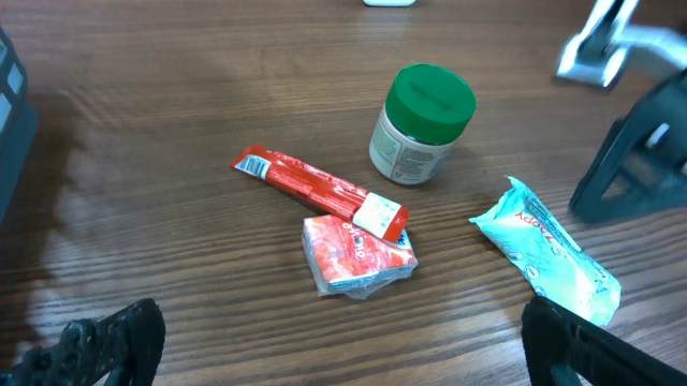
Let me know the depth of the teal pouch located at (x=564, y=273). Answer: 27.0cm
From the wrist cam's point of view, where is the green-lidded jar located at (x=430, y=105) relative to the gripper's aim, horizontally and vertically? Answer: right: 6.3cm and up: 1.8cm
Must the jaws be moved left so they line up with the red-and-white packet located at (x=361, y=207)? Answer: nope
Where does the teal pouch located at (x=564, y=273) sit, left or right, with respect to the gripper? Answer: right
